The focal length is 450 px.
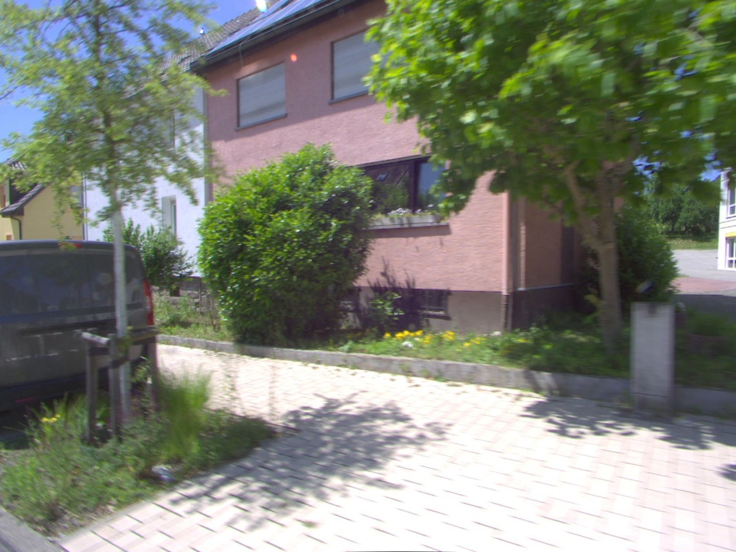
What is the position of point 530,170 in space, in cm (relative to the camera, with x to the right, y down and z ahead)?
(179, -111, 487)

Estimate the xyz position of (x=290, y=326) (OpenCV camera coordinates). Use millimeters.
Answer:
(-1335, 843, 7924)

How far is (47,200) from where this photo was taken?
24644 millimetres

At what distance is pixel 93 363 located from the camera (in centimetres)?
411

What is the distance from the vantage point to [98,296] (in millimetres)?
4993

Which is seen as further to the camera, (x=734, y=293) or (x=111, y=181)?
(x=734, y=293)

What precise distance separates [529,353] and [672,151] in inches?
112

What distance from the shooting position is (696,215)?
66.1 m

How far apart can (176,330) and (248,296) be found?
2.88 meters

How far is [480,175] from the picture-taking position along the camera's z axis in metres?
5.15

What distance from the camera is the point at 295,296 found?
738 centimetres

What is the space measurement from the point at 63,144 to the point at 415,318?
6.56 metres

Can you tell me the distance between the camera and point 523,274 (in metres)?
7.55

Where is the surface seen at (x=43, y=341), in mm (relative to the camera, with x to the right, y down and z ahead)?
(-3169, 618, 4624)

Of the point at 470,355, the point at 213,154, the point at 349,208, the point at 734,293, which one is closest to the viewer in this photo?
the point at 213,154

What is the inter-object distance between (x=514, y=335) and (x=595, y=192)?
9.33 ft

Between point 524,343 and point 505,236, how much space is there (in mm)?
2148

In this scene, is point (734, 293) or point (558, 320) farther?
point (734, 293)

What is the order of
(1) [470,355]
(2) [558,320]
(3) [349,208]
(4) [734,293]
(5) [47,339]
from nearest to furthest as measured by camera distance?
1. (5) [47,339]
2. (1) [470,355]
3. (3) [349,208]
4. (2) [558,320]
5. (4) [734,293]

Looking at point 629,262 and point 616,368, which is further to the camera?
point 629,262

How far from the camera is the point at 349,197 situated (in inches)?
310

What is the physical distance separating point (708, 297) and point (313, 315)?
531 inches

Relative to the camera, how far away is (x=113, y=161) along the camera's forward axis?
370 cm
